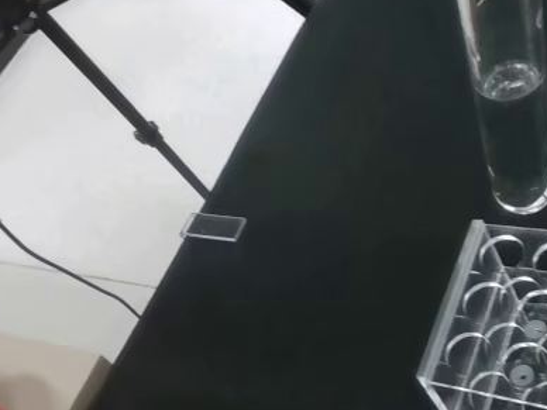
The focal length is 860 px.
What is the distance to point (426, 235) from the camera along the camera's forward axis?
1.594 feet

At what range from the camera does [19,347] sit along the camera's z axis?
587mm

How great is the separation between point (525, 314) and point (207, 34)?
69.86 inches

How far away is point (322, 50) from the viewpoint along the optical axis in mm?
631

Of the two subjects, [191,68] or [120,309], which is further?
[191,68]

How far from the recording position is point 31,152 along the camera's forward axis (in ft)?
6.962

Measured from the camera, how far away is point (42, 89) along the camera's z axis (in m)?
2.283

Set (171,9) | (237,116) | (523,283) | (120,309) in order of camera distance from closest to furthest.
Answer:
(523,283)
(120,309)
(237,116)
(171,9)

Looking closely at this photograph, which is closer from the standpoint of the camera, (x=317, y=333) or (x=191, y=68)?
(x=317, y=333)

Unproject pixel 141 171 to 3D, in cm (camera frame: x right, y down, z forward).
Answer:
(-28.5, -7.4, 188.6)

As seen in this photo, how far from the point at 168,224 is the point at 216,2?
27.56 inches

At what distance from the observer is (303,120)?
59.3 centimetres

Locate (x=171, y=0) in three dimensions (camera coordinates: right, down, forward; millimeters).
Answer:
(-268, -539, 2277)

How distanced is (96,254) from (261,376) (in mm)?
1359

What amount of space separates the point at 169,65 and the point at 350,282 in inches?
65.85

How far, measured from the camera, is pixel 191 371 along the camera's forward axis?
50.4 cm

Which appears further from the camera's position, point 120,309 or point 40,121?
point 40,121

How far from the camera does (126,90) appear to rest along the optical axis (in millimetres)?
2107

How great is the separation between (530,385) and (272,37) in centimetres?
166.5

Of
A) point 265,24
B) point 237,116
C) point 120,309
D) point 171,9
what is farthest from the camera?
point 171,9

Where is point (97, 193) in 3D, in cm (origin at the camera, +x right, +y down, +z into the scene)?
(-38.2, -2.5, 190.4)

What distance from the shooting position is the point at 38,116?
7.264 ft

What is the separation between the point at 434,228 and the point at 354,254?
0.162 feet
